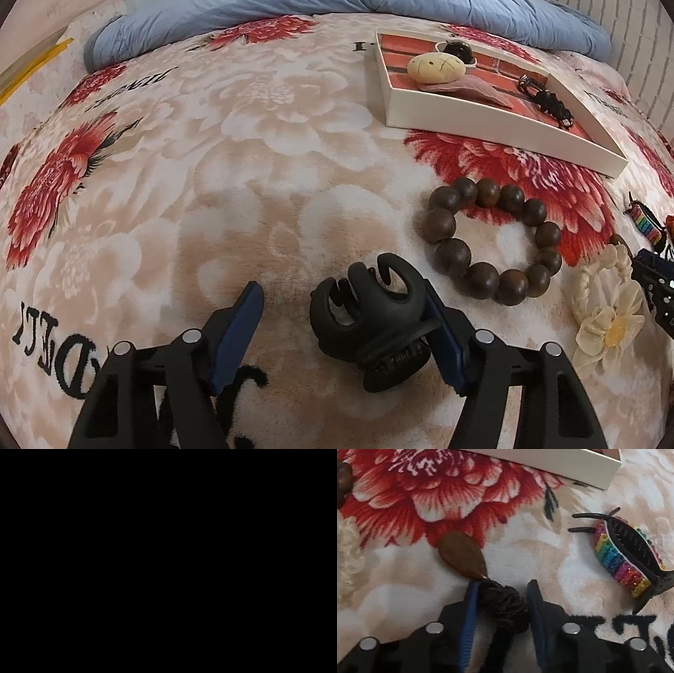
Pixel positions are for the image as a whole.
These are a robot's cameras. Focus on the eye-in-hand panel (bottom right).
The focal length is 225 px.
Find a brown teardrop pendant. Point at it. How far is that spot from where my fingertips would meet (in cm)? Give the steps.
Where the fingertips would meet: at (504, 589), depth: about 12.9 cm
Brown teardrop pendant: at (463, 557), depth: about 13.4 cm
Ahead = object depth - fingertip depth = 13.4 - 12.9 = 0.5 cm
Right of the fingertips: about -2.4 cm
Down from the fingertips: about -1.9 cm
Distance = sqrt(ahead^2 + right^2 + down^2) = sqrt(0.5^2 + (-2.4)^2 + (-1.9)^2) = 3.1 cm
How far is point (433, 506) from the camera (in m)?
0.161
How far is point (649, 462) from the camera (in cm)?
23.2
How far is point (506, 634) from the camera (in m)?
0.111
